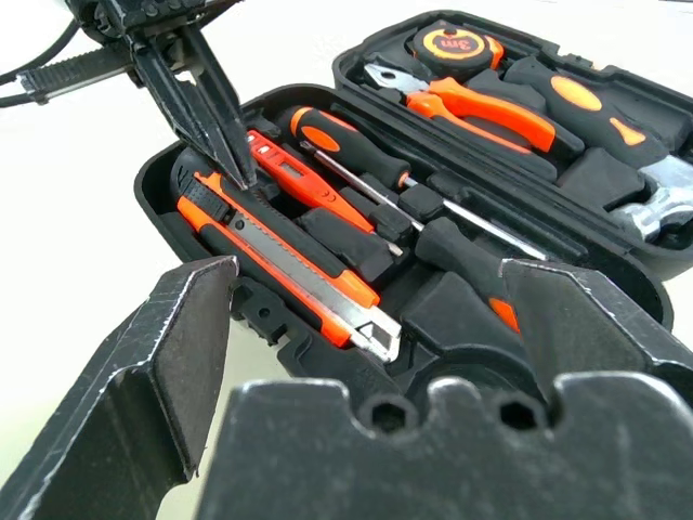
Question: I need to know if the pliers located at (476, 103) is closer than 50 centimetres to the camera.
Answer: yes

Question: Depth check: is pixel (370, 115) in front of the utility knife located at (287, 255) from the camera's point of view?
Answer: no

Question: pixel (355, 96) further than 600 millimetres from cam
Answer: no

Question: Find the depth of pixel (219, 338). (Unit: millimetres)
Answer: That's 90 millimetres.

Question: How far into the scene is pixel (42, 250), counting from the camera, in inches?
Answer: That's 9.5 inches.

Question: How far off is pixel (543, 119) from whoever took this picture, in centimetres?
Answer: Looks like 25.8 centimetres.

